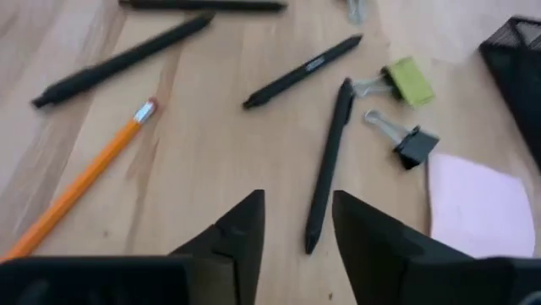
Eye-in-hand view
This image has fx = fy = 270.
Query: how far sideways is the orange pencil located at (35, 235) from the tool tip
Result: left by 131 millimeters
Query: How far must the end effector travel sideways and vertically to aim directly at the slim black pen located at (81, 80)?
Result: left by 136 millimeters, up by 38 millimeters
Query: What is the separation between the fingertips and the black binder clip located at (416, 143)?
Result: 138 millimeters
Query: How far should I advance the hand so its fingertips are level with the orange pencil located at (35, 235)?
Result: 18 millimeters
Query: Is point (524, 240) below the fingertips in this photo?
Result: yes
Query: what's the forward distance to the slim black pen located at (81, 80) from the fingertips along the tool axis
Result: 87 millimeters
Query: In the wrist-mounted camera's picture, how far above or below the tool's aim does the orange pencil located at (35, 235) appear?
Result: down by 31 millimeters
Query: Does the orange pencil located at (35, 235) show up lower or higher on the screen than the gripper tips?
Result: lower
